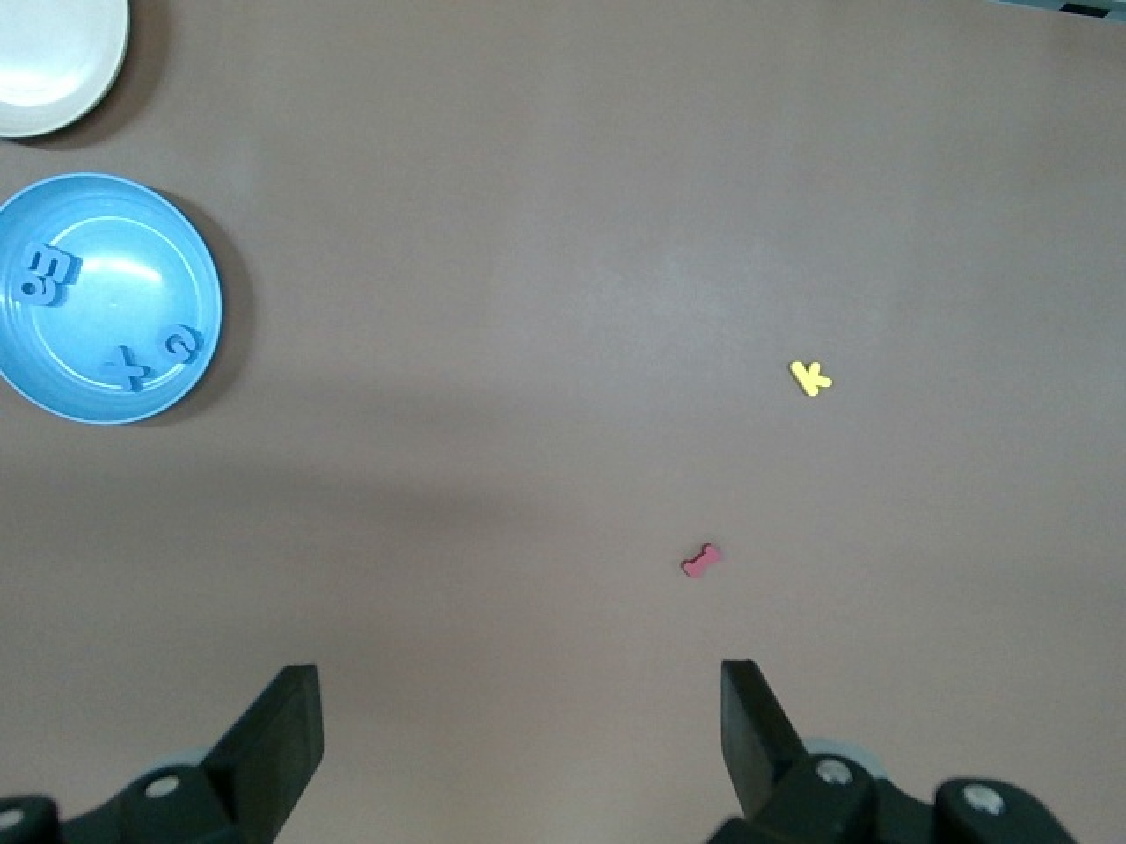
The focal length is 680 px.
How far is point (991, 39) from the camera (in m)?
0.555
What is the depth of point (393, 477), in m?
0.587
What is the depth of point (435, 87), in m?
0.552
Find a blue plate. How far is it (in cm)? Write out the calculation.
Location: (111, 299)
Edges: (110, 176), (110, 422)
Apparent size = 422 - 176 = 246 px
Physical size ~ 19.6 cm
Depth = focal length * physical size / apparent size = 680 * 19.6 / 246 = 54.2 cm
